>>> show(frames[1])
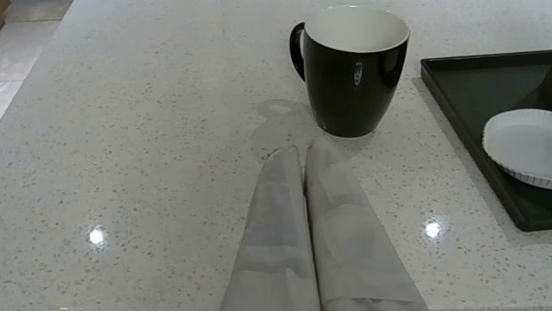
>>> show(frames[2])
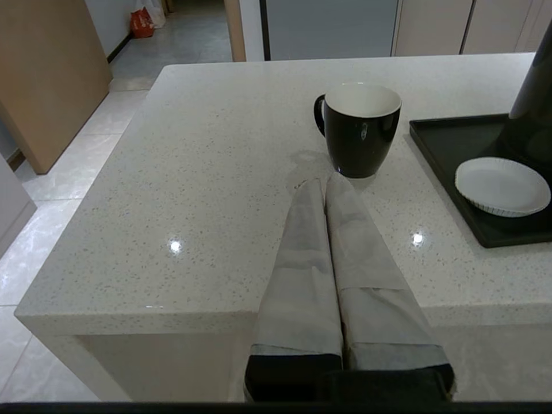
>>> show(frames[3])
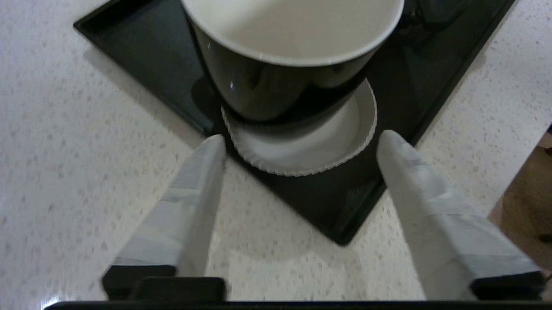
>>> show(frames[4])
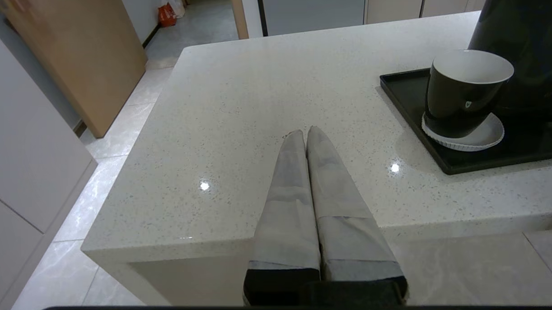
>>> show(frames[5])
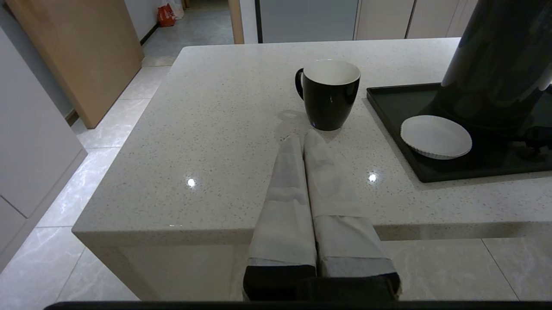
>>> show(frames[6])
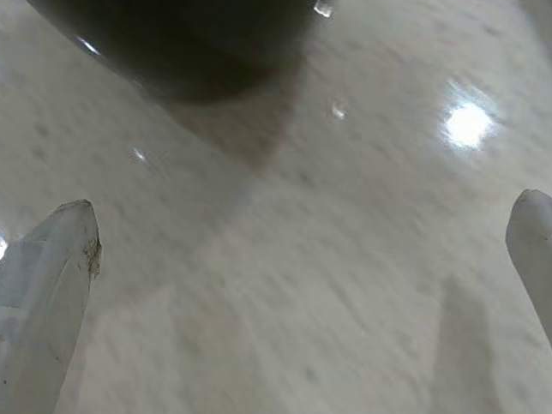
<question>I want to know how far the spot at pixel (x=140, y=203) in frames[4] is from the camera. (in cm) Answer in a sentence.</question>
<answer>By my estimate, the spot at pixel (x=140, y=203) in frames[4] is 39.7 cm from the camera.</answer>
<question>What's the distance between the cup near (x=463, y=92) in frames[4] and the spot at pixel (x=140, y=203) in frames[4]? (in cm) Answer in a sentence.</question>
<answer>Measured in 3D, the distance from the cup near (x=463, y=92) in frames[4] to the spot at pixel (x=140, y=203) in frames[4] is 43.7 cm.</answer>
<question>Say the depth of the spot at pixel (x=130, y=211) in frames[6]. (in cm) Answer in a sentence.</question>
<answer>The spot at pixel (x=130, y=211) in frames[6] appears at a camera distance of 16.4 cm.</answer>
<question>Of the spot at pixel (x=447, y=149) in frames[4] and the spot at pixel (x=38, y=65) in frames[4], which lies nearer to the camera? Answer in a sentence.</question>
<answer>Looking at the spot at pixel (x=447, y=149) in frames[4] and the spot at pixel (x=38, y=65) in frames[4], the camera sits closer to the spot at pixel (x=447, y=149) in frames[4].</answer>
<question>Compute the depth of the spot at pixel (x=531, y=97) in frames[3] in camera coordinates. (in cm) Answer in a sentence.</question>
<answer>The picture puts the spot at pixel (x=531, y=97) in frames[3] at a depth of 23.1 cm.</answer>
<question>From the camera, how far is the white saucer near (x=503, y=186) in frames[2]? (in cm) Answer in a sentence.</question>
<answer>The camera sees the white saucer near (x=503, y=186) in frames[2] at a depth of 44.0 cm.</answer>
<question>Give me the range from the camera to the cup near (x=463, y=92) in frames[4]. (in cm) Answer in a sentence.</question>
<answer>From the lens, the cup near (x=463, y=92) in frames[4] is about 35.2 cm away.</answer>
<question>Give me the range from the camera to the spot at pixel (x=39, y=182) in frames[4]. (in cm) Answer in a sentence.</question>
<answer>The estimated depth of the spot at pixel (x=39, y=182) in frames[4] from the camera is 135.0 cm.</answer>
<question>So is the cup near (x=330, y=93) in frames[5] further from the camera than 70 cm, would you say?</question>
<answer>No</answer>
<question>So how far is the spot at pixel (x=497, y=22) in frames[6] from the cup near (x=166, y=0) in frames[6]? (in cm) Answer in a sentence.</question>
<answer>A straight line from the spot at pixel (x=497, y=22) in frames[6] to the cup near (x=166, y=0) in frames[6] would be 11.2 cm long.</answer>
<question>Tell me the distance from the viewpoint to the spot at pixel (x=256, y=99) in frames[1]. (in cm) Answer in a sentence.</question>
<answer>Along the camera's viewing axis, the spot at pixel (x=256, y=99) in frames[1] is 54.6 cm out.</answer>
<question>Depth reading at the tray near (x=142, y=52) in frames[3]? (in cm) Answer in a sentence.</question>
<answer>The camera sees the tray near (x=142, y=52) in frames[3] at a depth of 22.2 cm.</answer>
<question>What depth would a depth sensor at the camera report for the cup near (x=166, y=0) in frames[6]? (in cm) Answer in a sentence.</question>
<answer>The camera sees the cup near (x=166, y=0) in frames[6] at a depth of 11.2 cm.</answer>
